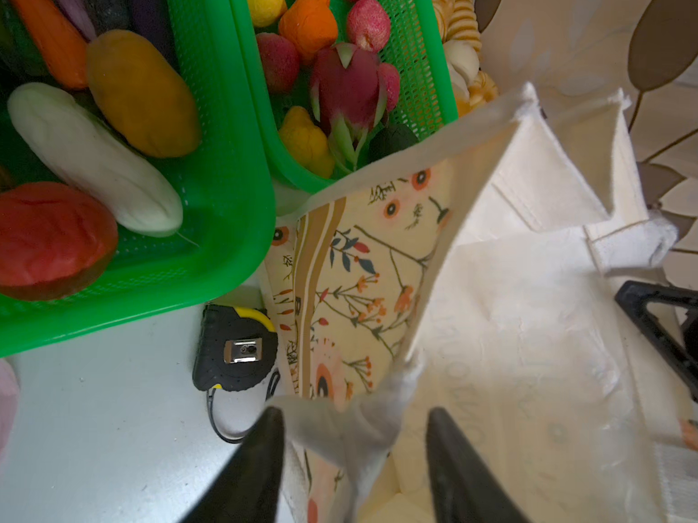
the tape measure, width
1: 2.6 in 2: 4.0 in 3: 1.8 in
1
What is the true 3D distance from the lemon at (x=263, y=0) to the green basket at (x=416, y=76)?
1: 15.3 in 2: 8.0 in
2
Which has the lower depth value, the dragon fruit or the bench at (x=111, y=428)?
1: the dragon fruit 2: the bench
2
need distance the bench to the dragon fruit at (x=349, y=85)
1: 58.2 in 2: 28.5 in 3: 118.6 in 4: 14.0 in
4
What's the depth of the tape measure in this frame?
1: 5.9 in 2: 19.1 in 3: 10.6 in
3
